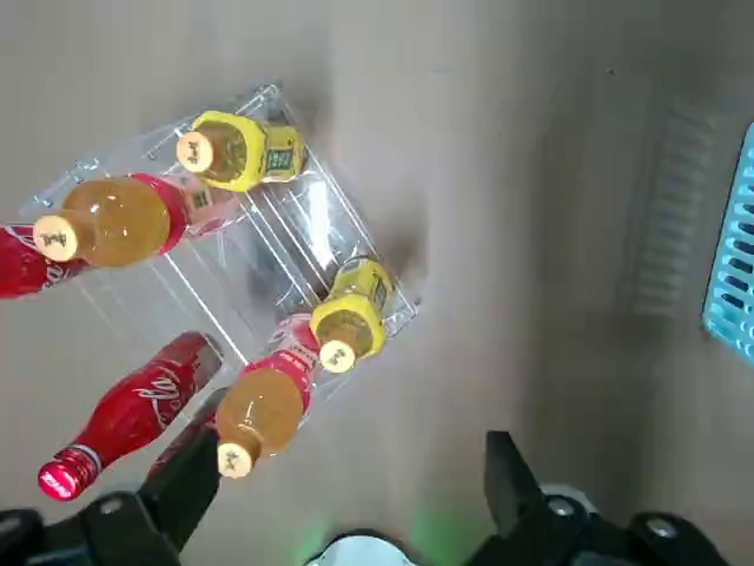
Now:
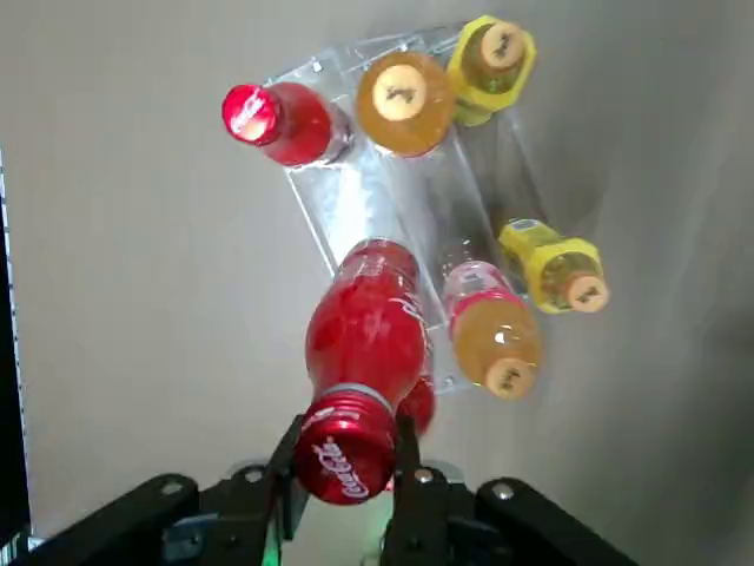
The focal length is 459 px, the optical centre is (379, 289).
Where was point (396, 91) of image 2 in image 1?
[50, 237]
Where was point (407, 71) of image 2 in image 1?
[52, 220]
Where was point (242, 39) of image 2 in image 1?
[66, 134]
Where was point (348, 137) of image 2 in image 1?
hidden
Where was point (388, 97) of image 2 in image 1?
[46, 243]
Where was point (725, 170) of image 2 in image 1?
[537, 183]
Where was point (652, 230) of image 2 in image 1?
[482, 249]
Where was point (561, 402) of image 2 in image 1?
[438, 420]
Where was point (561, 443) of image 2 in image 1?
[448, 458]
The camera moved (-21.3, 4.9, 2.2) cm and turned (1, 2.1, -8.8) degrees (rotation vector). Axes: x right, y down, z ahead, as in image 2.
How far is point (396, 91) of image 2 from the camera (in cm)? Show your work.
Match in image 1: (50, 237)
Lens distortion: small
Corrected for the turn = (50, 237) rotated by (-1, -2.1, 8.8) degrees = (37, 192)
Disparity in x = 37 - 396 = -359 px
Pixels from centre = 37 - 379 = -342 px
Depth = (focal length * move right - pixels from centre * move ahead) / disparity = (459 * (-21.3) - (-342) * 2.2) / (-359) = (-9776.7 - (-752.4)) / (-359) = -9024.3 / (-359) = 25.1 cm
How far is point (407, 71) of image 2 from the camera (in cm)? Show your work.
Match in image 1: (52, 220)
Lens distortion: small
Corrected for the turn = (52, 220) rotated by (-1, -2.1, 8.8) degrees = (42, 175)
Disparity in x = 42 - 407 = -365 px
Pixels from centre = 42 - 379 = -337 px
Depth = (focal length * move right - pixels from centre * move ahead) / disparity = (459 * (-21.3) - (-337) * 2.2) / (-365) = (-9776.7 - (-741.4)) / (-365) = -9035.3 / (-365) = 24.8 cm
